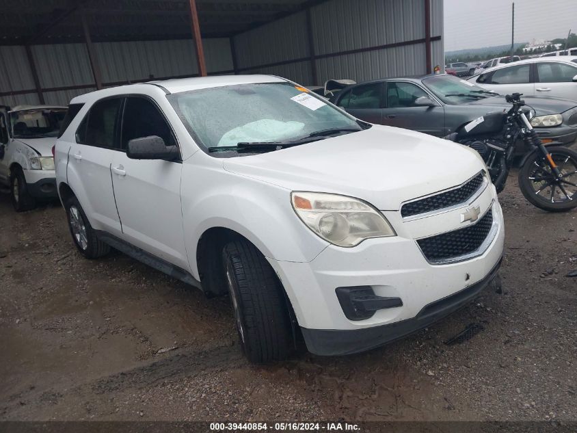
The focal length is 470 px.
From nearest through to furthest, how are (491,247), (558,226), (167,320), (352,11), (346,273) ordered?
(346,273), (491,247), (167,320), (558,226), (352,11)

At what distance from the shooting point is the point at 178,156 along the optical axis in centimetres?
311

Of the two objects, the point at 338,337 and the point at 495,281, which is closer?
the point at 338,337

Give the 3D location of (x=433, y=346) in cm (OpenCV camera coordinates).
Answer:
(89, 80, 290)

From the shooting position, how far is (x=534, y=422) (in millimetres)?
2220

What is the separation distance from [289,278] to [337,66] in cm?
1403

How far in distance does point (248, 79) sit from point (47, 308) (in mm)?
2602

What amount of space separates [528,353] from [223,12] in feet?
46.2

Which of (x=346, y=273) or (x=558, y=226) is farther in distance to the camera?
(x=558, y=226)

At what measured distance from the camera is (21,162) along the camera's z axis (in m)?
7.43

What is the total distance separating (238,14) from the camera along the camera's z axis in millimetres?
15397

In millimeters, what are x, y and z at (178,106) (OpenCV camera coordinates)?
(-778, -776, 3304)

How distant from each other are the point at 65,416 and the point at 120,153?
6.62 feet

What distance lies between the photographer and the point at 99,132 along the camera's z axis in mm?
4225

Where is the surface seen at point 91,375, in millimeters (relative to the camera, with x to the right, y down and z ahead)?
(-1262, 1015, 2999)

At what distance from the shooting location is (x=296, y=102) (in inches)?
145

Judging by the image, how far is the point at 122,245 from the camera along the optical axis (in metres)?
4.12

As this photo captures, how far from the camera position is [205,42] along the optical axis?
19.6m

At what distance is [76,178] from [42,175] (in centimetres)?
329

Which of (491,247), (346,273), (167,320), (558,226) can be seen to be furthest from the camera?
(558,226)

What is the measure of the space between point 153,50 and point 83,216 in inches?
613

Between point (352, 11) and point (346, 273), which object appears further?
point (352, 11)

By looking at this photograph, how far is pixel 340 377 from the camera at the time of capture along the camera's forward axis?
2.72 m
